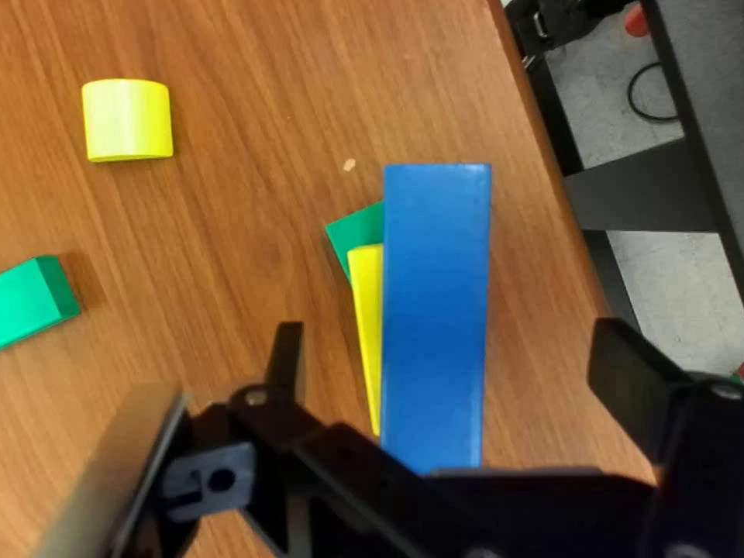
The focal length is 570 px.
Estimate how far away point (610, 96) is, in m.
1.117
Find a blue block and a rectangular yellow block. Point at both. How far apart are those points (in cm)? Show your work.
Blue block: at (436, 194), depth: about 18.1 cm
Rectangular yellow block: at (367, 287), depth: about 20.0 cm
Difference across the image: about 3.7 cm
Depth difference = 20.0 - 18.1 = 1.9 cm
Straight-line distance = sqrt(difference across the image^2 + depth difference^2) = sqrt(3.7^2 + 1.9^2) = 4.2 cm
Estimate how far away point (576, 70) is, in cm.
112.2
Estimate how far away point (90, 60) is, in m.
0.263
